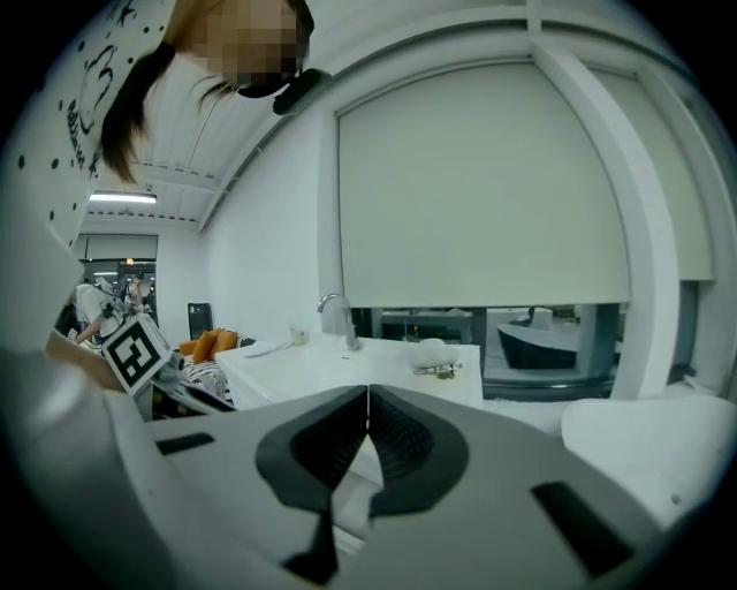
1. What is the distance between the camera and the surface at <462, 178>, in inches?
Its depth is about 27 inches.
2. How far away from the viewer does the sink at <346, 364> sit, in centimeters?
I'd say 65 centimeters.
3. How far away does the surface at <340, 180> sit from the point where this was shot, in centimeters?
Close to 105 centimeters.
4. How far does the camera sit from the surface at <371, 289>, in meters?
The depth is 0.98 meters.
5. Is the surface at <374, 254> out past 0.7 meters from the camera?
Yes
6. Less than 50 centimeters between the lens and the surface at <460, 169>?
No
